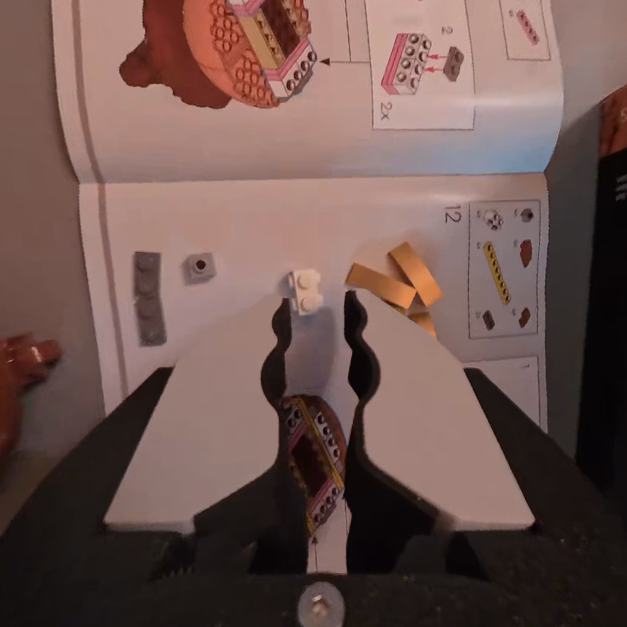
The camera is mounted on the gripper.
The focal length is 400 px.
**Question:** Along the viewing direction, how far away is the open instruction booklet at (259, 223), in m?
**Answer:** Close to 0.15 meters.

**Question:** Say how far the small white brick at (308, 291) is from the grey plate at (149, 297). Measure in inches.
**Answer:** About 2 inches apart.

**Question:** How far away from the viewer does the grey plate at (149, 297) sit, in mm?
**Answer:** About 146 millimeters from the camera.

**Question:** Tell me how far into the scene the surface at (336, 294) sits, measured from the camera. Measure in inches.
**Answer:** 6 inches, roughly.

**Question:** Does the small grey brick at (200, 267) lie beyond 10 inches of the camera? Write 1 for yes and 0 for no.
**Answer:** 0

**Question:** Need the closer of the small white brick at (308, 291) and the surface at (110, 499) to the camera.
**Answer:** The surface at (110, 499), it seems.

